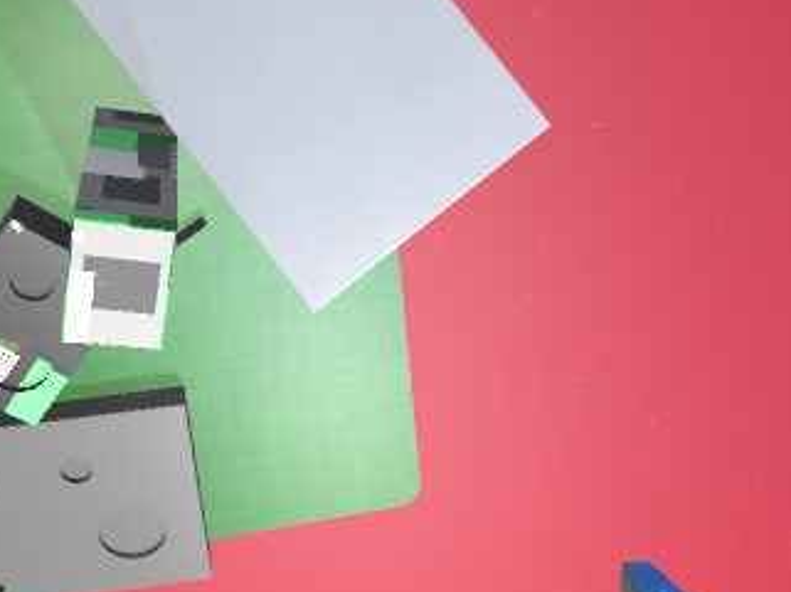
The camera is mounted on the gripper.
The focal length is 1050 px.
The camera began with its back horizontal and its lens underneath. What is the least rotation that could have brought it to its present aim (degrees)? 31°
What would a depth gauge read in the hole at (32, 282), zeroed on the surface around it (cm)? 0.5 cm
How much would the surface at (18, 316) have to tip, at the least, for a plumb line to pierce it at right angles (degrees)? 0°
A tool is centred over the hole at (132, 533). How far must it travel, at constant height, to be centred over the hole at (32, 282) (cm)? 18.5 cm
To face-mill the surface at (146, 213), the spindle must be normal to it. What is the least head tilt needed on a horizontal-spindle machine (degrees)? 0°
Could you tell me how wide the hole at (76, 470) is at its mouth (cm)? 1.9 cm
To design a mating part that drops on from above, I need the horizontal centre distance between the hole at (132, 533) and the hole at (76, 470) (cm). 5.8 cm
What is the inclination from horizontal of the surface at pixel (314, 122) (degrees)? 29°
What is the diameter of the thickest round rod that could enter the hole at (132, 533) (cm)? 4.1 cm
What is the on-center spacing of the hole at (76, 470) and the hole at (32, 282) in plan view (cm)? 13.1 cm
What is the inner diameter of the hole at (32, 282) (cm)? 2.3 cm
